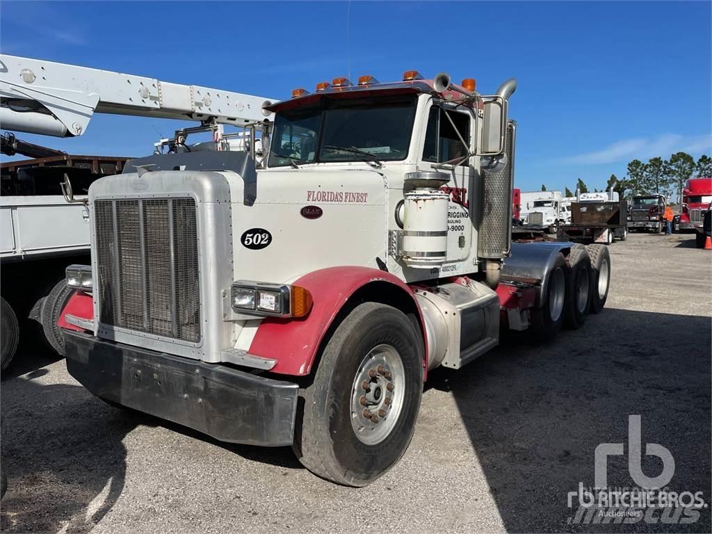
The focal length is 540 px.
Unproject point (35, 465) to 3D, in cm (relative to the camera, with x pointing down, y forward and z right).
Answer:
(136, 368, -221)

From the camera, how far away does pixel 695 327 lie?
7527 millimetres

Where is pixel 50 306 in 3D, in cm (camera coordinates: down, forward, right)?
(43, 586, -334)

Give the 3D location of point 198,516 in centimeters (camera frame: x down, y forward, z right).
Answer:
(143, 307, -90)

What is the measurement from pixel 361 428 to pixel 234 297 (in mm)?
1200

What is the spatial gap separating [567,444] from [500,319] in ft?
6.87

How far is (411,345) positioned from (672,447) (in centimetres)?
203

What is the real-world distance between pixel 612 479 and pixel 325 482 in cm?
185

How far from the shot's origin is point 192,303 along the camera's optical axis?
3.16 m

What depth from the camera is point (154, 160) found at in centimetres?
351

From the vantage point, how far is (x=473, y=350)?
473 centimetres

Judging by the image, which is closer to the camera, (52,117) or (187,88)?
(52,117)

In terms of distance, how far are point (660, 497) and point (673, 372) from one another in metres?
2.73

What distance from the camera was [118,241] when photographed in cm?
345

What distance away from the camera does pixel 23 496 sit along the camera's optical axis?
3283mm

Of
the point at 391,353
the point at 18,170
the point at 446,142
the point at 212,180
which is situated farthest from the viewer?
the point at 18,170

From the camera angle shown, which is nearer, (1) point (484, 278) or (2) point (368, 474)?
(2) point (368, 474)

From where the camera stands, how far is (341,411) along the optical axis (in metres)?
3.21

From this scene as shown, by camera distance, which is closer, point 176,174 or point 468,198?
point 176,174

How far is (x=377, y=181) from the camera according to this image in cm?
406

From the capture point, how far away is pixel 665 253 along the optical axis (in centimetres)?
1931

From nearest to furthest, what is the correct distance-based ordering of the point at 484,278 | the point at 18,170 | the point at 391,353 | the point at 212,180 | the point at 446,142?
the point at 212,180 → the point at 391,353 → the point at 446,142 → the point at 484,278 → the point at 18,170

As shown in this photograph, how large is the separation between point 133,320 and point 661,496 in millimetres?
3475
